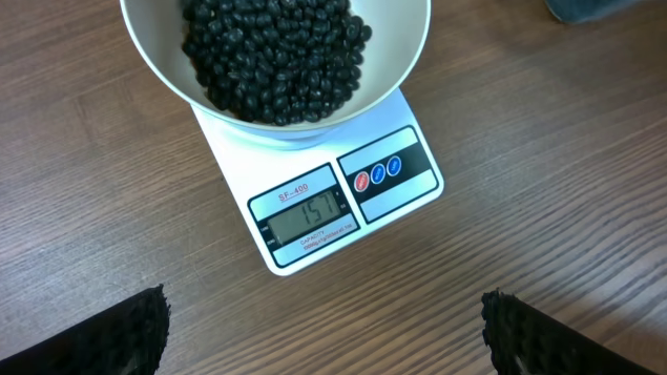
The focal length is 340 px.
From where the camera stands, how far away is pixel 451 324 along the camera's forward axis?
276 mm

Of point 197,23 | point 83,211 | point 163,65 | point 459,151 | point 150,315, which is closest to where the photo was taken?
point 150,315

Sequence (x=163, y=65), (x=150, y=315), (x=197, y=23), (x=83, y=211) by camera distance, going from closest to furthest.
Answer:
(x=150, y=315), (x=163, y=65), (x=197, y=23), (x=83, y=211)

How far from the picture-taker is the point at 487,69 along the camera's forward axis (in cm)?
31.5

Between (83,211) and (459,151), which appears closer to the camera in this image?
(83,211)

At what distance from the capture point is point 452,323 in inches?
10.86

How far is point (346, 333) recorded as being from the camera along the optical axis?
0.26 m

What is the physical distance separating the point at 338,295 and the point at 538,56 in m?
0.29

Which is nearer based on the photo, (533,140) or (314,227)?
(314,227)

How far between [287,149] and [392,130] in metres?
0.08

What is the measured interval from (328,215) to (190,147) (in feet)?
0.40

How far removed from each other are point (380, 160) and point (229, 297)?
0.511 feet

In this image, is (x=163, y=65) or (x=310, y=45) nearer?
(x=163, y=65)

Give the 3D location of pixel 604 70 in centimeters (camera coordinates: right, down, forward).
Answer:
(26.7, -11.5, 33.2)

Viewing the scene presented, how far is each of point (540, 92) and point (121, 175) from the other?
14.58 inches

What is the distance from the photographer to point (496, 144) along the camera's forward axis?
0.999 feet

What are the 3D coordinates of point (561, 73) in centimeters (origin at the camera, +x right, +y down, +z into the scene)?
(22.0, -11.0, 32.5)

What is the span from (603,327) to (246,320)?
0.30 meters

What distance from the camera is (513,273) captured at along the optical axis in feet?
0.95

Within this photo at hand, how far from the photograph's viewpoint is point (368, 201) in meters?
0.26

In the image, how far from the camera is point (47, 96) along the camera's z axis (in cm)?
25.9

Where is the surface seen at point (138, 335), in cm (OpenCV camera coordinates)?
(-4.7, 3.6, 8.1)

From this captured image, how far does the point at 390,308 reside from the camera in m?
0.27
